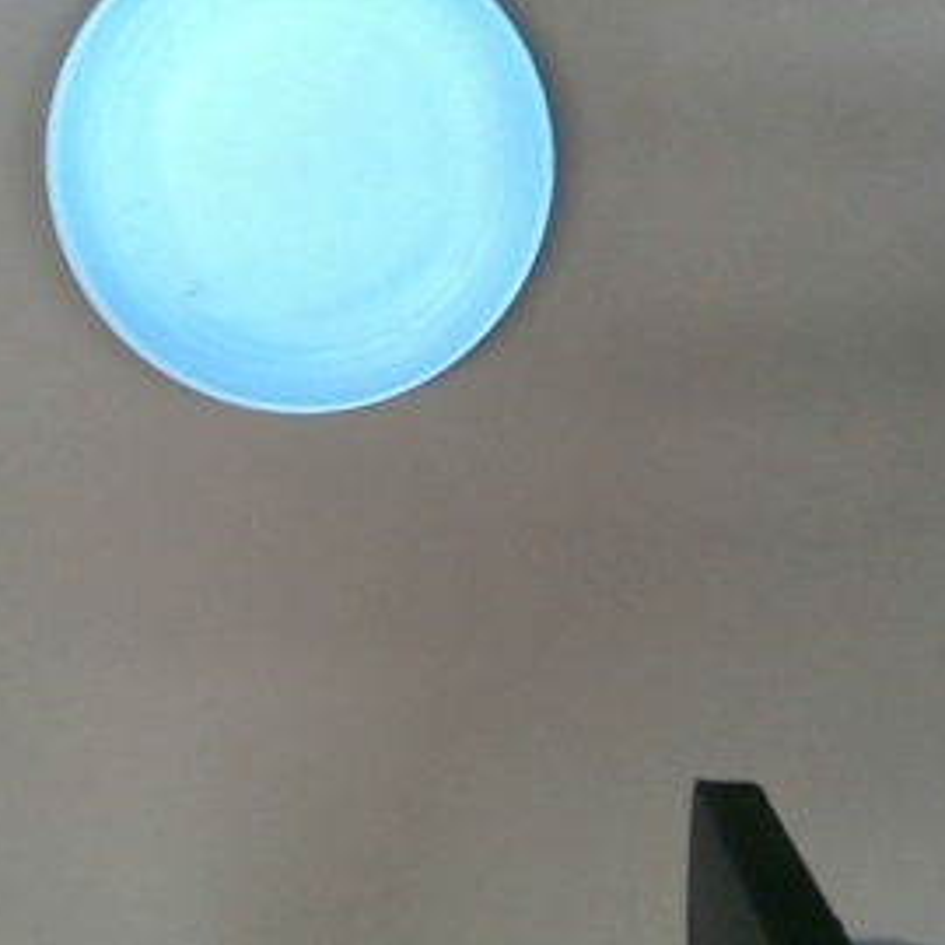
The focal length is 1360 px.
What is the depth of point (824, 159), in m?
0.56
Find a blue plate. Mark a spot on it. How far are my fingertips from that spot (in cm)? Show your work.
Where the fingertips would meet: pixel (290, 860), depth ≈ 16.4 cm
Blue plate: pixel (299, 138), depth ≈ 55.0 cm
Ahead = object depth − fingertip depth = 55.0 − 16.4 = 38.6 cm
Right of the fingertips ≈ -2.0 cm
Down from the fingertips ≈ -14.7 cm
Straight-line distance = √(ahead² + right² + down²) = √(38.6² + (-2.0)² + (-14.7)²) = 41.4 cm
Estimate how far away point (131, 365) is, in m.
0.58
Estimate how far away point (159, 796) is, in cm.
63.6
